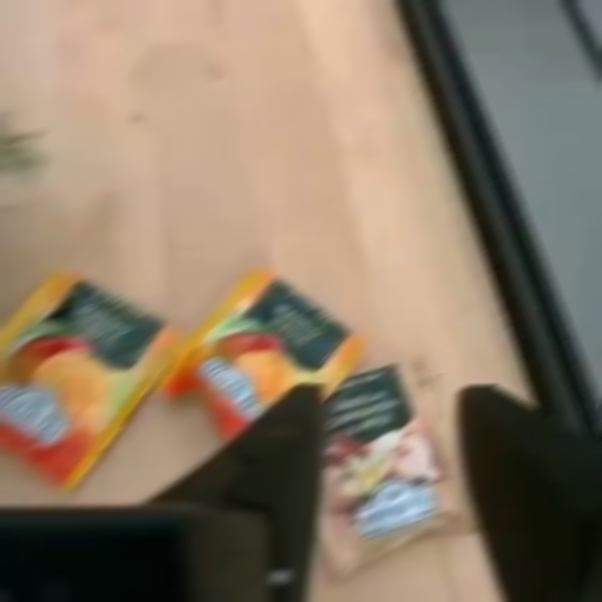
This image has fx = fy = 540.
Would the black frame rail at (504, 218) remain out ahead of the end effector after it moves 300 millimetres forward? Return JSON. {"result": false}
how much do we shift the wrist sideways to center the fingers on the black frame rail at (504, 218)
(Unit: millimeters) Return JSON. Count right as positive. {"right_mm": 75}
